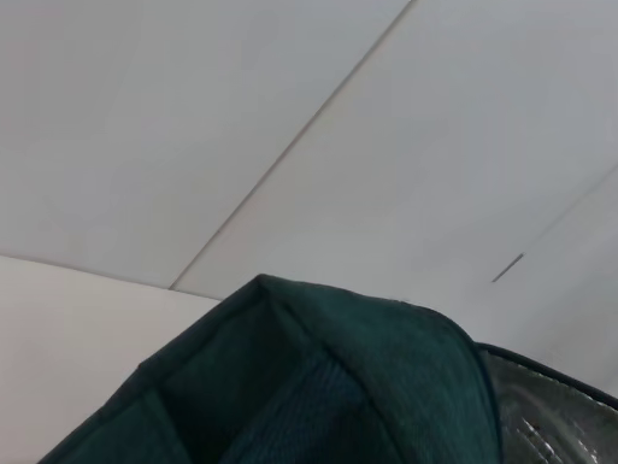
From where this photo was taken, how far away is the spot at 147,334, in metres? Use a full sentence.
The spot at 147,334 has a depth from the camera of 0.473 m.
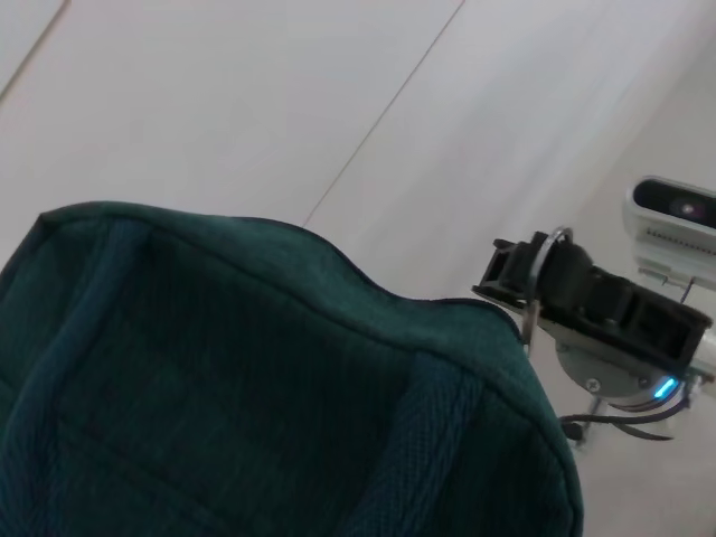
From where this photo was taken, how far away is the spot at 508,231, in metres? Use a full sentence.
The spot at 508,231 has a depth from the camera of 1.333 m.
